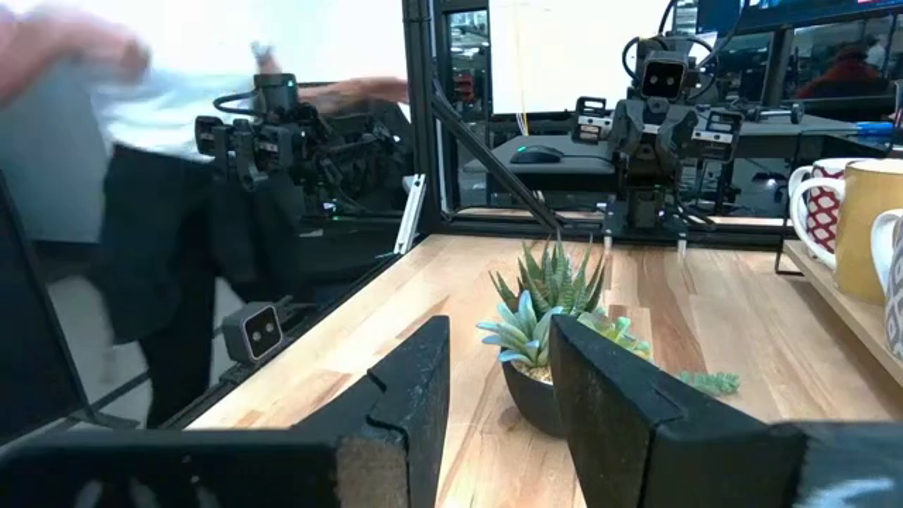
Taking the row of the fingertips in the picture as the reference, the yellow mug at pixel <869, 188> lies above it.
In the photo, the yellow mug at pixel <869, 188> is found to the right of the gripper.
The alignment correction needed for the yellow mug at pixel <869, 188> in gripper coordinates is 0.34 m to the right and 0.03 m down.
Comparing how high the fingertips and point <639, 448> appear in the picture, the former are higher.
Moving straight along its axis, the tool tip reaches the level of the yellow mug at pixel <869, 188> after 0.29 m.
